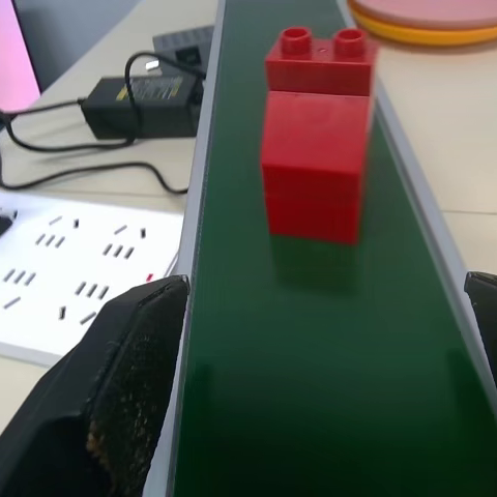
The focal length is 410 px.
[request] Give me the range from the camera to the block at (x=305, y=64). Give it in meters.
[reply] about 0.128 m
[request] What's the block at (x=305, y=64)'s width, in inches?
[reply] about 0.7 in
